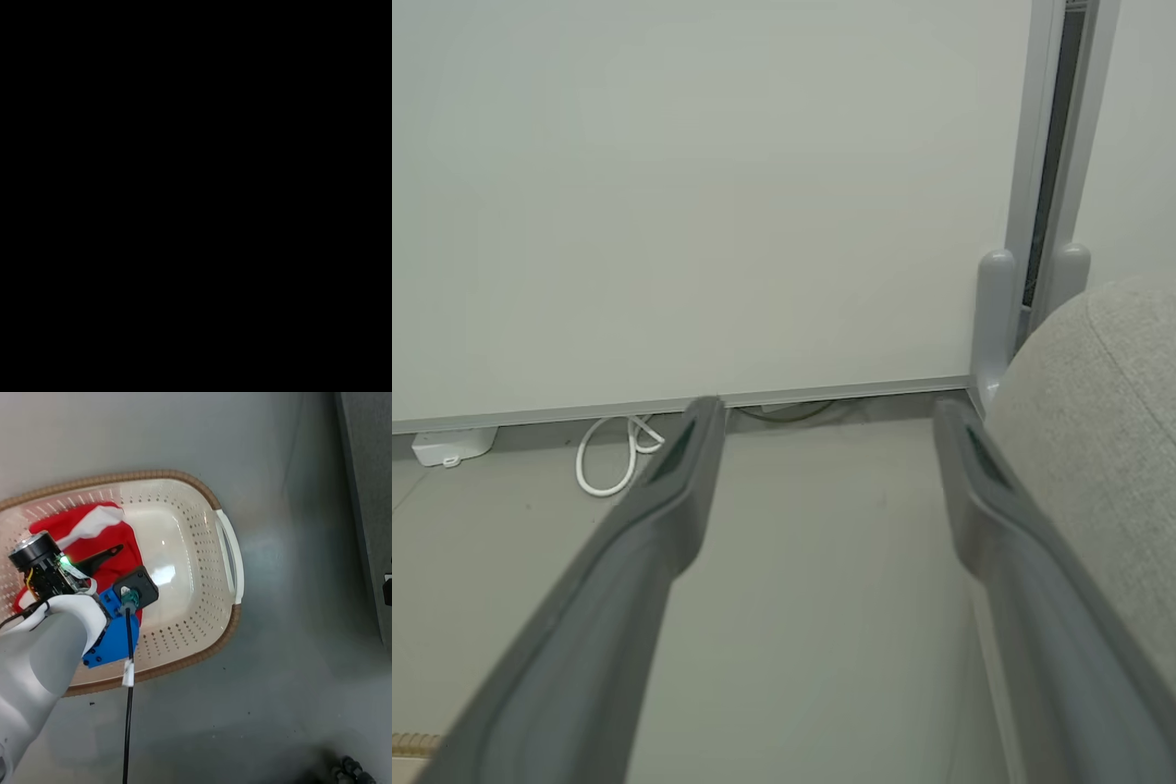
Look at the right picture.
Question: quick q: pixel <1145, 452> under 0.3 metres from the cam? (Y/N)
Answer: Y.

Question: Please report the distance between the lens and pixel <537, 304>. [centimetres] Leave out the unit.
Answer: 60.6

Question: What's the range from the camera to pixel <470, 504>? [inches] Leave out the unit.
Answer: 27.1

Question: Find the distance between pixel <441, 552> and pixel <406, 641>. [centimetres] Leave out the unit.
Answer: 11.0

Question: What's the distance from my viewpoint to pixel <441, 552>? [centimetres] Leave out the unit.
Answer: 63.0

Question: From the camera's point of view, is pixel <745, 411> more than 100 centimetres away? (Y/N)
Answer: N.

